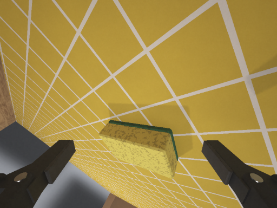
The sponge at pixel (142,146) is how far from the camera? 131 mm
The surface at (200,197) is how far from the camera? 228 mm
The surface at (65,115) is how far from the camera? 279 mm
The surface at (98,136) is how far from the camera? 270 mm
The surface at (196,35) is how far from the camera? 71 mm
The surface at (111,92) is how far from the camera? 144 mm
